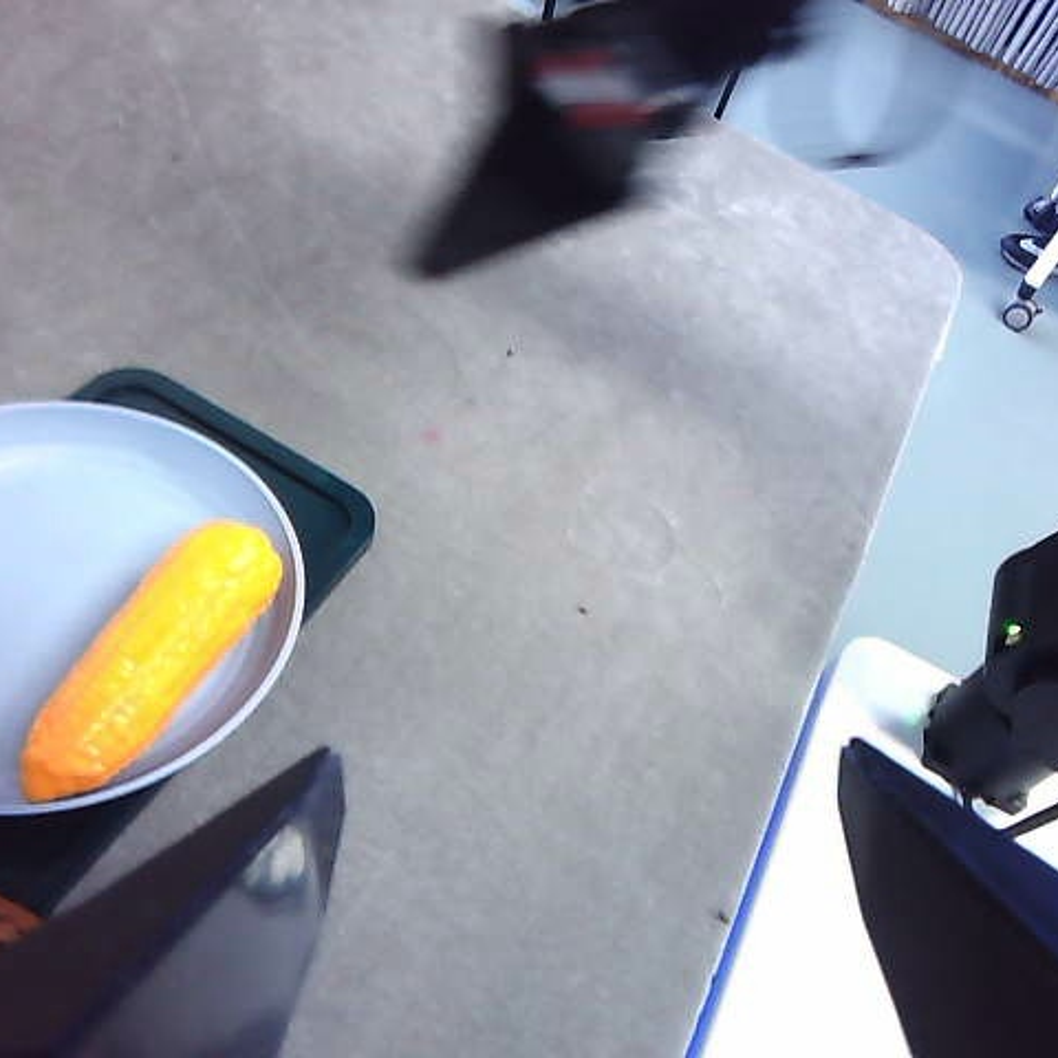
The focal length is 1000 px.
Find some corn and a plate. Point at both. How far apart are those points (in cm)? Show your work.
Corn: at (153, 657), depth ≈ 39.8 cm
Plate: at (7, 530), depth ≈ 45.6 cm
Offset in the image plane ≈ 10.4 cm
Depth offset = 45.6 − 39.8 = 5.8 cm
Total distance = √(offset in the image plane² + depth offset²) = √(10.4² + 5.8²) = 11.9 cm
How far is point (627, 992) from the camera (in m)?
0.419
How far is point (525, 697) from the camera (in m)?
0.487
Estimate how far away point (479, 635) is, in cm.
50.0
